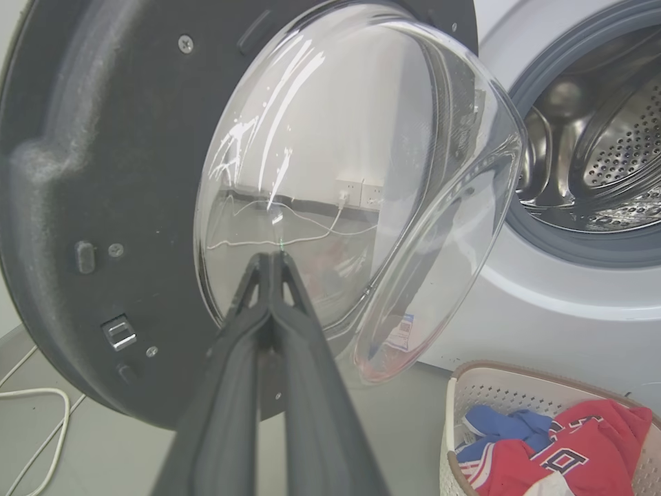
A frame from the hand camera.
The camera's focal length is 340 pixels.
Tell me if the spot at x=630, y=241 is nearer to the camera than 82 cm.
Yes
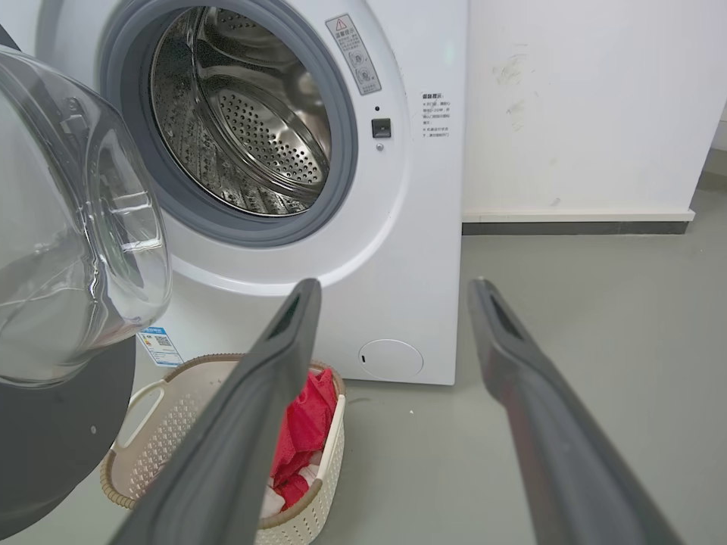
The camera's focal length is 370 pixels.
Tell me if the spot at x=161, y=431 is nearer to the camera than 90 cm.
Yes
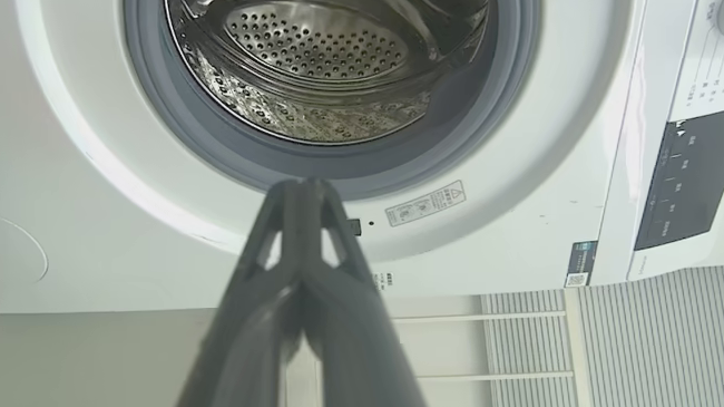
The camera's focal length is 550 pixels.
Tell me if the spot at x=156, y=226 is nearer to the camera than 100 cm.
Yes
